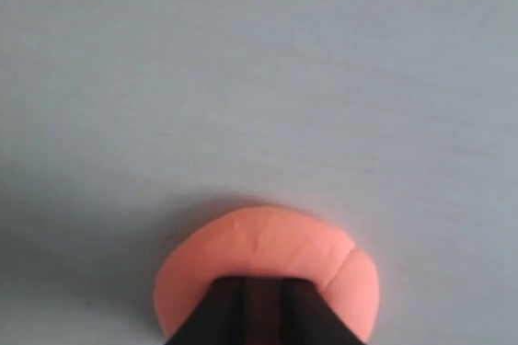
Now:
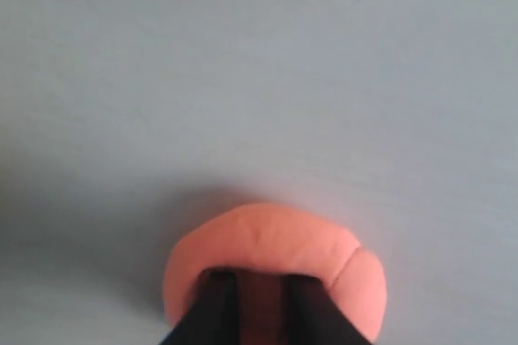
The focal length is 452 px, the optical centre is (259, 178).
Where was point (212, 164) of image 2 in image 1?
[156, 130]
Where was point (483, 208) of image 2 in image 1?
[471, 166]
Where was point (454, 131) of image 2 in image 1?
[438, 77]
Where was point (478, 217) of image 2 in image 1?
[466, 177]
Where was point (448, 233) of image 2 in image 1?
[432, 197]
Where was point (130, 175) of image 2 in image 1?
[58, 148]
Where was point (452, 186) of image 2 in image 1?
[436, 143]
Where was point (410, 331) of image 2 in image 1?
[393, 308]
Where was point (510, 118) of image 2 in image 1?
[502, 59]
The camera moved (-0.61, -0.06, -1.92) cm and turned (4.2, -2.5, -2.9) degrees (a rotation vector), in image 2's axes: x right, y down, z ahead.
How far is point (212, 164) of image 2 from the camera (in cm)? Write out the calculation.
In image 1: (156, 130)
Lens distortion: small
With the camera's turn undone = (156, 130) rotated by (-4.2, 2.5, 2.9) degrees = (179, 159)
Parallax in x = 179 − 212 = -33 px
Pixels from centre = 179 − 259 = -80 px
Depth = (focal length × move right − pixels from centre × move ahead) / parallax = (452 × (-0.61) − (-80) × (-1.92)) / (-33) = (-275.72 − 153.6) / (-33) = -429.32 / (-33) = 13.0 cm
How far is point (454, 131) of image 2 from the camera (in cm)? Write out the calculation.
In image 1: (438, 77)
Lens distortion: small
With the camera's turn undone = (438, 77) rotated by (-4.2, 2.5, 2.9) degrees = (463, 119)
Parallax in y = 119 − 131 = -12 px
Pixels from centre = 119 − 178 = -59 px
Depth = (focal length × move down − pixels from centre × move ahead) / parallax = (452 × (-0.06) − (-59) × (-1.92)) / (-12) = (-27.12 − 113.28) / (-12) = -140.4 / (-12) = 11.7 cm
